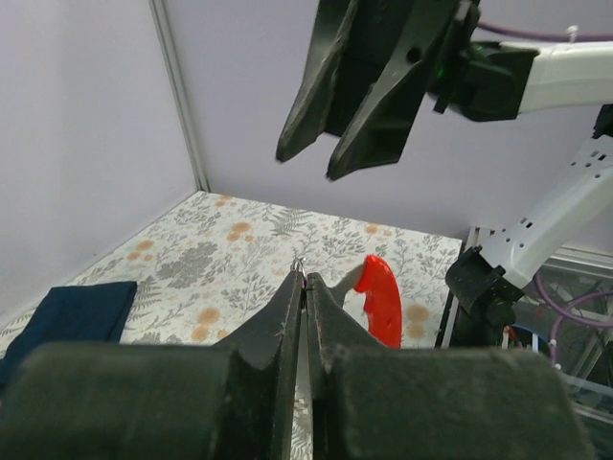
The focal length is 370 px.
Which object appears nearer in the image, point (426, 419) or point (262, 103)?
point (426, 419)

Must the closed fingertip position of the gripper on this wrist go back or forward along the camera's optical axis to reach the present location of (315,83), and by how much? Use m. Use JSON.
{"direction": "forward", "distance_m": 0.050}

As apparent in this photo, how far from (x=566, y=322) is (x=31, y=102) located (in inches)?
38.56

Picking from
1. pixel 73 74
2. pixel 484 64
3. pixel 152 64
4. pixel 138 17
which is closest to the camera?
pixel 484 64

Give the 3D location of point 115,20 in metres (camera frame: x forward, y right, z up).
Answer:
(0.764, -0.402, 0.445)

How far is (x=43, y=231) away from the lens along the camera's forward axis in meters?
0.717

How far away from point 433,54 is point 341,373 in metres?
0.209

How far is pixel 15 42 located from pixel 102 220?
1.180 feet

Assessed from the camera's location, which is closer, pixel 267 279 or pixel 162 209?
pixel 267 279

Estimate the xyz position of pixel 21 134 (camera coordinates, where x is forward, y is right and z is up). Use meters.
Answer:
(0.651, -0.509, 0.178)

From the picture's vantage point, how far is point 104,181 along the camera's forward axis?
815mm

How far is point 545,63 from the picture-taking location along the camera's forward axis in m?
0.302

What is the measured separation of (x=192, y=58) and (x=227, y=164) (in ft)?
0.886

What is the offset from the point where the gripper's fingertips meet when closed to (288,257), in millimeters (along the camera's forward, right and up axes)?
(621, -38, -27)

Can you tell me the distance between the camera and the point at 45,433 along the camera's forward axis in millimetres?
30

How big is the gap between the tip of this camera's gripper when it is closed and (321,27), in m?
0.147

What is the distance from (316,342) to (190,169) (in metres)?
1.041

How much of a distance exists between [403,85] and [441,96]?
10.8cm

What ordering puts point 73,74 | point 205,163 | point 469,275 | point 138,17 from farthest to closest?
point 205,163
point 138,17
point 73,74
point 469,275

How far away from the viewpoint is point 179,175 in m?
1.015

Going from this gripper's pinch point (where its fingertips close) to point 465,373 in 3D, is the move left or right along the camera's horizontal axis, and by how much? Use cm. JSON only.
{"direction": "right", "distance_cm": 1.8}

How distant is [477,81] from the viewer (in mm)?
287

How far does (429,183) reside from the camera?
0.802 m

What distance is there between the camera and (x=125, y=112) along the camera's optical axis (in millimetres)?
828

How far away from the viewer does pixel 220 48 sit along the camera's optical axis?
84.1 centimetres

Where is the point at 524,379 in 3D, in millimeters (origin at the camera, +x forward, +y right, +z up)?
(33, 19, -13)

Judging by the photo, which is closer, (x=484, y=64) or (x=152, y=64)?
(x=484, y=64)
